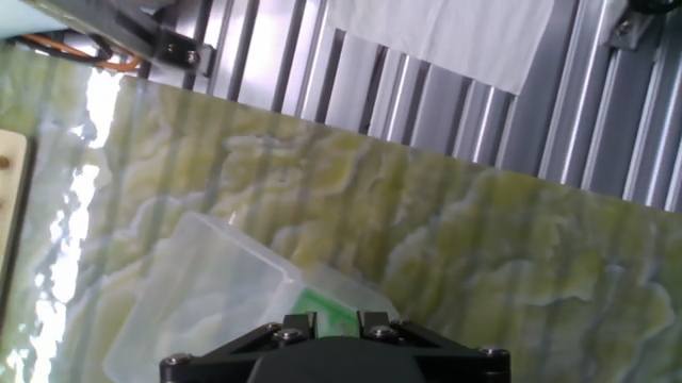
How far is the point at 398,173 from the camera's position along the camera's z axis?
42.9cm

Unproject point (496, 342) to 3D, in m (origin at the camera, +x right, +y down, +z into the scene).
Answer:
(0.135, 0.138, 0.431)

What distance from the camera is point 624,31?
42.5cm

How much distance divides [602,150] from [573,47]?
0.096 meters

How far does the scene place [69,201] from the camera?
426 millimetres

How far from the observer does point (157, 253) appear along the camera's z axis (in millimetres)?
427

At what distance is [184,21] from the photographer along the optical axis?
42.8 cm

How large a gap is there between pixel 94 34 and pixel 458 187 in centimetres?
30.9

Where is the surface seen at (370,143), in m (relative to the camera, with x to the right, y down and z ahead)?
(0.023, -0.039, 0.428)

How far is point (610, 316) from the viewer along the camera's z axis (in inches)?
17.00

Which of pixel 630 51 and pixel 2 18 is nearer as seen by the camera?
pixel 2 18

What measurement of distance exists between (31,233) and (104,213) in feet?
0.220

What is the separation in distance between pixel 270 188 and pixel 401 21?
18.9 cm

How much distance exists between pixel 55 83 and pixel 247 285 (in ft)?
0.801

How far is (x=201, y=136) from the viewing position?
0.426 metres

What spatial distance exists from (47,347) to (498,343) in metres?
0.400

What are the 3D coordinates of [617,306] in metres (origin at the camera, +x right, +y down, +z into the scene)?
(0.244, 0.107, 0.432)

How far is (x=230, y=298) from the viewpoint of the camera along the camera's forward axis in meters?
0.428

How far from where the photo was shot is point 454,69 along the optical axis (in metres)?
0.431
